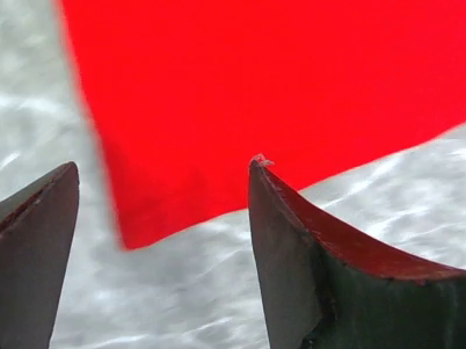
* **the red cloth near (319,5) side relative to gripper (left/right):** right
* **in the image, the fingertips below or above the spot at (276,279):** above
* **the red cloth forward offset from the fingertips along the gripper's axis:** 8.8 centimeters
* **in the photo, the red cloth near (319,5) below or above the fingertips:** above
